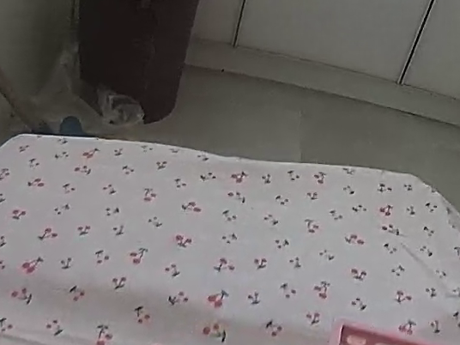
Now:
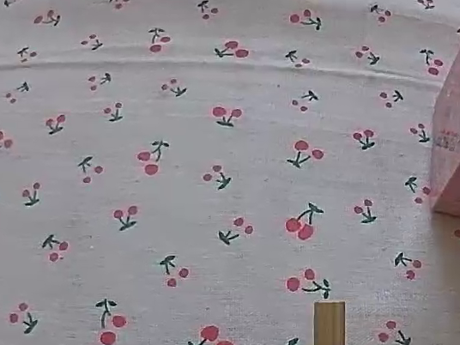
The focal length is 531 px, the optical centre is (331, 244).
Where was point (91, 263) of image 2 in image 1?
out of view
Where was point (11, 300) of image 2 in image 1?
out of view
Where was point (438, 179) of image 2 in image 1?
out of view
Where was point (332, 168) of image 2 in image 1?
out of view
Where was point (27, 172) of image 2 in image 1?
out of view
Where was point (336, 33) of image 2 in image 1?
out of view
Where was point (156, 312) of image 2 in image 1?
out of view
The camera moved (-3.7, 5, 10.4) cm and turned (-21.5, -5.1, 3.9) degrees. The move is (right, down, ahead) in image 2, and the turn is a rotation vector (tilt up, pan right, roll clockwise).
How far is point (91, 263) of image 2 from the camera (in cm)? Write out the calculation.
Match in image 1: out of view, so can't triangulate
Depth ≈ 20.2 cm
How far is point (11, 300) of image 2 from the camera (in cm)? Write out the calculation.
Match in image 1: out of view, so can't triangulate
Depth ≈ 18.9 cm
